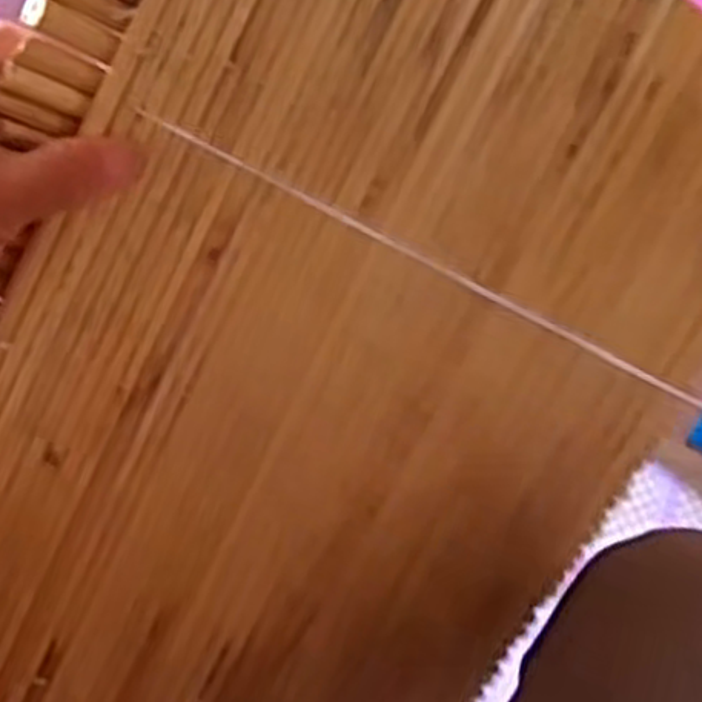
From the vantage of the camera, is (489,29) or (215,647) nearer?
(489,29)

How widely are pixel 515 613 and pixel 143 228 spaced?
37.1cm

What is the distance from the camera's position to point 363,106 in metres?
0.395

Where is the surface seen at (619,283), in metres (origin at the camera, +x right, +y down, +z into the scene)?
(0.130, -0.035, 0.546)

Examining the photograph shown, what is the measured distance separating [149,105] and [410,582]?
300mm

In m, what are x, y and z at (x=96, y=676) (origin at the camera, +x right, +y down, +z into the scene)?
(-0.098, 0.122, 0.433)

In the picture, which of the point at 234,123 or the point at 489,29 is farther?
the point at 489,29

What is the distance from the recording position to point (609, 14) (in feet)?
1.481

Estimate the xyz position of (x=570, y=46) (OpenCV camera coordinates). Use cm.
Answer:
(9.1, -12.7, 44.7)

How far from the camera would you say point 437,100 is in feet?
1.367

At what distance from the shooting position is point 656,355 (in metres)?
0.602

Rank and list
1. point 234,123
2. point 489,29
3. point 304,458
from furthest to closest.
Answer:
point 304,458 → point 489,29 → point 234,123

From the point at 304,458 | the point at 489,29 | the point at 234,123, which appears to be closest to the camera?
the point at 234,123

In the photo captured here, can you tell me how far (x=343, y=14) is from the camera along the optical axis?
0.370 meters

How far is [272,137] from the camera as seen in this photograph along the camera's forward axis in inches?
14.67

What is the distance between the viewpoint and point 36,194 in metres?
0.305

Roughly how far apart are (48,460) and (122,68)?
0.444 feet

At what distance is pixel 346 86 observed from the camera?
384mm

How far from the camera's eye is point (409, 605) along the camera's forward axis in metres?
0.561

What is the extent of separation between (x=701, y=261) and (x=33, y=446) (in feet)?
1.211

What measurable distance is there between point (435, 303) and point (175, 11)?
0.619 ft

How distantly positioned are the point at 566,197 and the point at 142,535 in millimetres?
234
